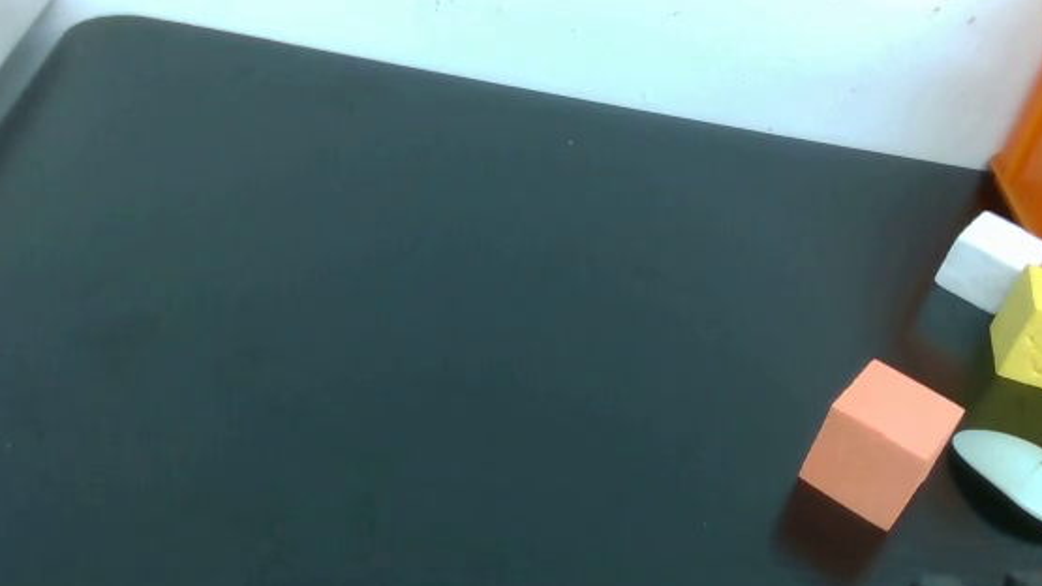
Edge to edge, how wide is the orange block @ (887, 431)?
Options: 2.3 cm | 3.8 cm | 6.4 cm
3.8 cm

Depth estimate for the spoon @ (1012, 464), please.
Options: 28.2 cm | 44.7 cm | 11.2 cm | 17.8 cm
44.7 cm

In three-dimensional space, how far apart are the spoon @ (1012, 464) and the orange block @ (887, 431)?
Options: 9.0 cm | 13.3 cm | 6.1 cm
9.0 cm

